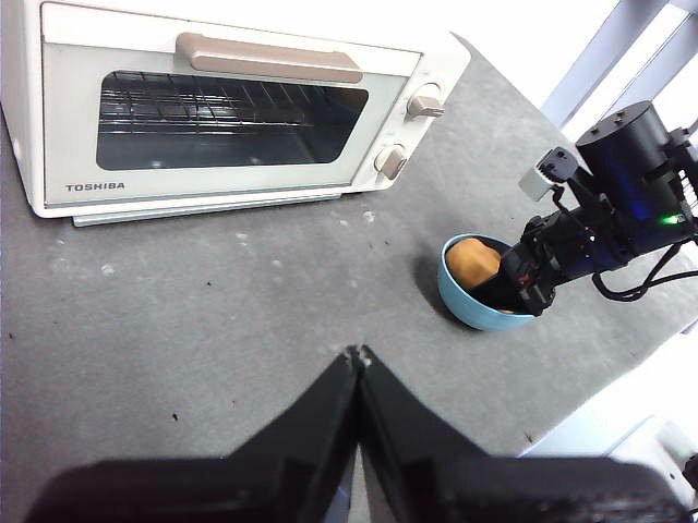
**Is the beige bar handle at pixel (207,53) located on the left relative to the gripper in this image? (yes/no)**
yes

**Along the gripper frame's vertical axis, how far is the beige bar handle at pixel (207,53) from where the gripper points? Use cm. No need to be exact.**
up 8 centimeters

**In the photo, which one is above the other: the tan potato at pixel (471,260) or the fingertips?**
the tan potato at pixel (471,260)

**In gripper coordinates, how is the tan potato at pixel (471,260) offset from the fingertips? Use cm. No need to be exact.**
right 12 centimeters, down 11 centimeters, forward 38 centimeters

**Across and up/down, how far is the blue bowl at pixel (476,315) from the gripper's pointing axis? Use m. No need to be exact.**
right 0.12 meters, down 0.15 meters

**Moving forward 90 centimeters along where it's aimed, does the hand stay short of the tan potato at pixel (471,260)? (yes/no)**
no

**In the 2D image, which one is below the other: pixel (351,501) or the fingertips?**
pixel (351,501)

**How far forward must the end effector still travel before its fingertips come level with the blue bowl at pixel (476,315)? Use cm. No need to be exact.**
34 centimeters

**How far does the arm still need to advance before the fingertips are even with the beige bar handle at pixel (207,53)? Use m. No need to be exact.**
0.23 meters

